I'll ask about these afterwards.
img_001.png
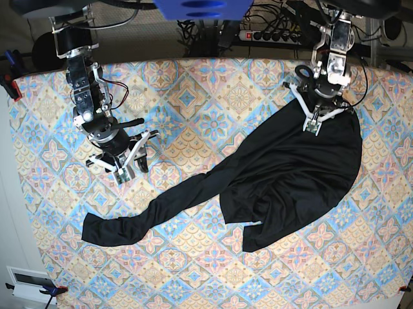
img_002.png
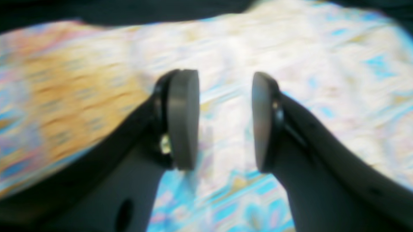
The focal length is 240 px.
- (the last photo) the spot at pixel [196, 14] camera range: 228 millimeters
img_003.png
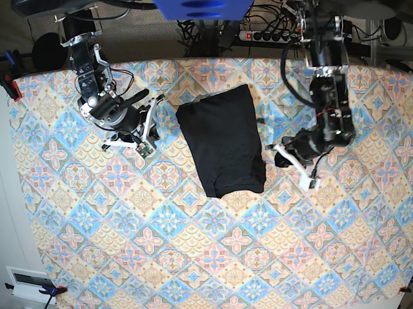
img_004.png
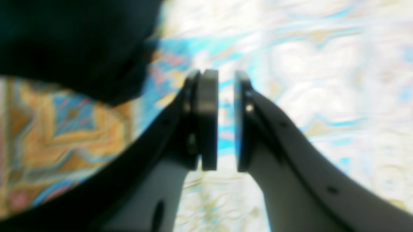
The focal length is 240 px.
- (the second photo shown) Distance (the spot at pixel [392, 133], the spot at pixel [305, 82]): 98 millimeters
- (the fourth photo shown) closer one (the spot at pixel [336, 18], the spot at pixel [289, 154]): the spot at pixel [289, 154]
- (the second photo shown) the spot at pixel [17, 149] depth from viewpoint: 201 millimeters
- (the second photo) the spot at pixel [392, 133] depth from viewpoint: 218 millimeters
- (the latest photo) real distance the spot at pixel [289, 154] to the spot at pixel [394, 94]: 173 millimeters
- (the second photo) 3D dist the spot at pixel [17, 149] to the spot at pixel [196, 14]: 192 millimeters
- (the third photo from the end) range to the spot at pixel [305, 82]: 222 millimeters
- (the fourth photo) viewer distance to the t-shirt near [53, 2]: 166 millimeters
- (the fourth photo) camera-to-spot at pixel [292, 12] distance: 172 millimeters
